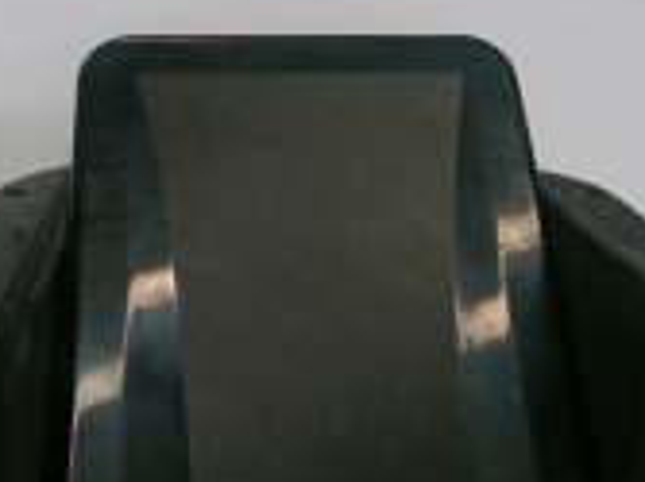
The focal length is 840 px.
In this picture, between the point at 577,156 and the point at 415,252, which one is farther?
the point at 577,156

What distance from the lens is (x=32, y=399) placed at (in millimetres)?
72

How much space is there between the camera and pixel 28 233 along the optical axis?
80 mm

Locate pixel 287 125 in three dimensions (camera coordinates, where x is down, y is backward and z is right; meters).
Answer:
(-0.012, -0.090, -0.004)

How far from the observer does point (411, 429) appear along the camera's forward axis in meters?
0.077

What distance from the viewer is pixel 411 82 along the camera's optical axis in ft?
0.311

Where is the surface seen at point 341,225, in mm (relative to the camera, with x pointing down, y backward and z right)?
(-2, -86, 2)

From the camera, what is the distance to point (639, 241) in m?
0.082

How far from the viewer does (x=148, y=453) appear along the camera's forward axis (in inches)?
2.86

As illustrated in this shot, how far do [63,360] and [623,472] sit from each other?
5.1 centimetres

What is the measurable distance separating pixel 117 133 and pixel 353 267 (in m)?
0.029

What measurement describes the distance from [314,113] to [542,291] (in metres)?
0.030

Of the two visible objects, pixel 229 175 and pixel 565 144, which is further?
pixel 565 144

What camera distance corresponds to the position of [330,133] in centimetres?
9.1

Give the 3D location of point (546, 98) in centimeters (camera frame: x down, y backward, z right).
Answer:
(-3.0, -17.9, 4.5)

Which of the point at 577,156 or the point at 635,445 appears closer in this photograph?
the point at 635,445

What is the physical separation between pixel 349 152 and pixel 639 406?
3.6 centimetres

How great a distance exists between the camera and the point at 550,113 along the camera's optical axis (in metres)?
0.178

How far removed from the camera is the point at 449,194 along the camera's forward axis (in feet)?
0.294
